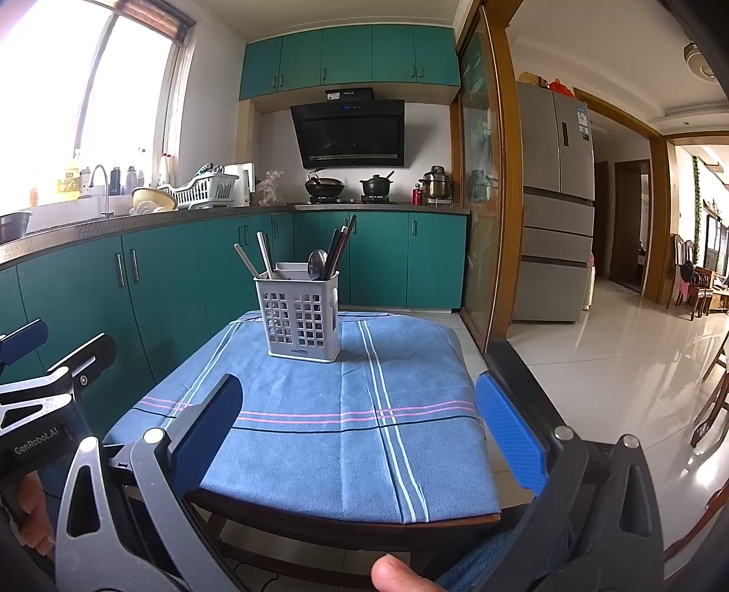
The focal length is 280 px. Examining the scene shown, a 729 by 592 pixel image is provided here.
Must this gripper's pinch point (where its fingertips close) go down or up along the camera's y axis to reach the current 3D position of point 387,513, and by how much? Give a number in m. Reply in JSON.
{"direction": "down", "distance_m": 0.177}

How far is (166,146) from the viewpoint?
4.238 feet

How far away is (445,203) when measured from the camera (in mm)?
2285

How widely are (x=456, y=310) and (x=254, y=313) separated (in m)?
1.762

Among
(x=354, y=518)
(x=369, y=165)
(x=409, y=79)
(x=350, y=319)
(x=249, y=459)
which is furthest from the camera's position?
(x=369, y=165)

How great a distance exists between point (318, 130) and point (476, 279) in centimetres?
172.0

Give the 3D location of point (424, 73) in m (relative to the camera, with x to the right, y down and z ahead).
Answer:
(0.493, -1.734, 1.633)

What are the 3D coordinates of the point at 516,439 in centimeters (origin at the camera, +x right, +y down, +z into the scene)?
(4.9, 4.5, 7.1)

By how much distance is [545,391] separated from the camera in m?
1.122

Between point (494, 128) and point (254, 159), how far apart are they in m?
1.961

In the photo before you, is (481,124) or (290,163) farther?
(290,163)

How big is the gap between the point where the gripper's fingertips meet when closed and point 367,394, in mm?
315

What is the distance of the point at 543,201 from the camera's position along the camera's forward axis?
5.276ft

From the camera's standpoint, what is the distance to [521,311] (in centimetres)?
186.5

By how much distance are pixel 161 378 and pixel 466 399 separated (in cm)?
93.9

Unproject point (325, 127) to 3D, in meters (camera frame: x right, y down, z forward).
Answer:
(-0.294, -1.398, 2.016)

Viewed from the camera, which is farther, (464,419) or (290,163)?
(290,163)

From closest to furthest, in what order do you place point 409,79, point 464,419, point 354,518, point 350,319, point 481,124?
point 354,518 < point 464,419 < point 350,319 < point 481,124 < point 409,79

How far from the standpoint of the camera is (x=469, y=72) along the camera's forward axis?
4.730 ft

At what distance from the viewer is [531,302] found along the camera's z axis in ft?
6.012

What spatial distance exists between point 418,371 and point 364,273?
164.7cm

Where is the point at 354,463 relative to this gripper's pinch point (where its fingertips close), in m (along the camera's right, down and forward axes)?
(-0.008, 0.158, 0.156)

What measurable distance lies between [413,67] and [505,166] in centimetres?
124.4

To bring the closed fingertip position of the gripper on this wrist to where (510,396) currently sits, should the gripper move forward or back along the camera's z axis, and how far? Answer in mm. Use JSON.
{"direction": "back", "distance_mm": 47}

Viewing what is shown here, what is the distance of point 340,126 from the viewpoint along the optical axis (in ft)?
6.579

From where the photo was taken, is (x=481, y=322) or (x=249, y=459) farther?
(x=481, y=322)

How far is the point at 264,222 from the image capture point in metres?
1.570
